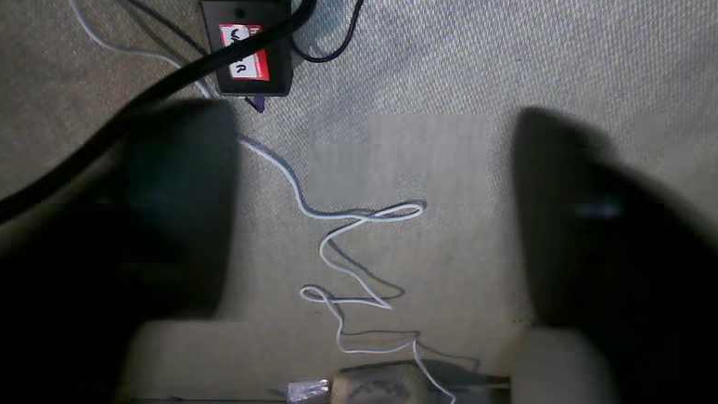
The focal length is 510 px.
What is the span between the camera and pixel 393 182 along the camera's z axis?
0.912 meters

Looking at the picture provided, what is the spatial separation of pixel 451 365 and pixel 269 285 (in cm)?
57.2

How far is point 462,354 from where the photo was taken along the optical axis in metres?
1.336

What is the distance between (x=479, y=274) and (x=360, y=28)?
24.34 inches

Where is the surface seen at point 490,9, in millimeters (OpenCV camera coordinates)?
(181, -265, 687)

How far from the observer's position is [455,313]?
120.3 centimetres

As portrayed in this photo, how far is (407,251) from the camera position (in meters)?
1.047

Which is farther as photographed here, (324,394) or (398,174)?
(324,394)

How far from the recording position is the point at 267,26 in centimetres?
61.7

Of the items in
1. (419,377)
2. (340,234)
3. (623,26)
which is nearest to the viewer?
(623,26)

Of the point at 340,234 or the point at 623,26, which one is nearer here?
the point at 623,26

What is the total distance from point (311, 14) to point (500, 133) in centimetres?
37.6

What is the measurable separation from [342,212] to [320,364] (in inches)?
22.56

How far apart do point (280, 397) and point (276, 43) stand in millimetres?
1150

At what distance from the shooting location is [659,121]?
0.819 meters

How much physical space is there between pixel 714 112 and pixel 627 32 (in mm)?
241

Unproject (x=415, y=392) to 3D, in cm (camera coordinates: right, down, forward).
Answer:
(14.8, 49.8, 135.4)

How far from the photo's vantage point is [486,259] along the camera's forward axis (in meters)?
1.065

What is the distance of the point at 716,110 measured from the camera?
0.807 metres

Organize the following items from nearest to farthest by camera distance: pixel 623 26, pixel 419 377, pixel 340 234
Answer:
1. pixel 623 26
2. pixel 340 234
3. pixel 419 377

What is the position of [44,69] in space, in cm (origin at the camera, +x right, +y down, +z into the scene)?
(-45.5, -19.3, 73.7)

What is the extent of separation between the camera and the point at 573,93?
0.783 metres
